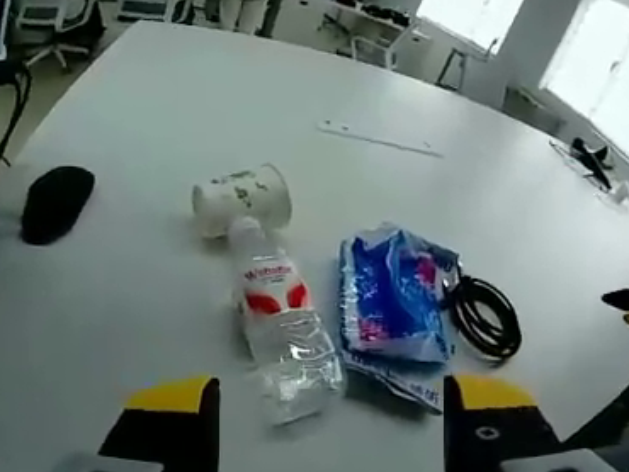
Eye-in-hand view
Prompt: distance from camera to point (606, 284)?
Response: 22.0 in

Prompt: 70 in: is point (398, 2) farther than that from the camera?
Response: yes

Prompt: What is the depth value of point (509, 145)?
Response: 39.0 in

